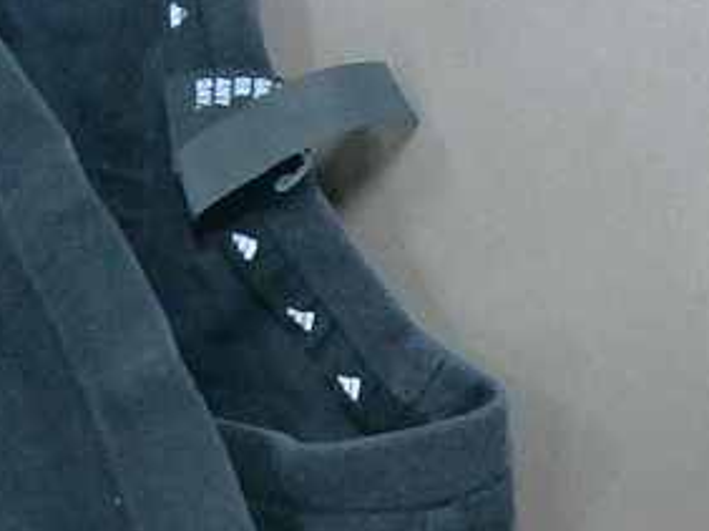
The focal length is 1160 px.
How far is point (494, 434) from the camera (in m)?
0.227
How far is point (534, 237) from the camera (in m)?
0.248
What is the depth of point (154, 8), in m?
0.266
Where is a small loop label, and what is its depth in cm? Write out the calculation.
Location: (282, 129)
Edges: (175, 150), (393, 81)
Span in the image = sqrt((393 - 175)^2 + (150 - 81)^2) = 229 px
Actual span ≈ 4.9 cm
Depth = focal length * actual span / span in the image = 1160 * 4.9 / 229 = 24.8 cm
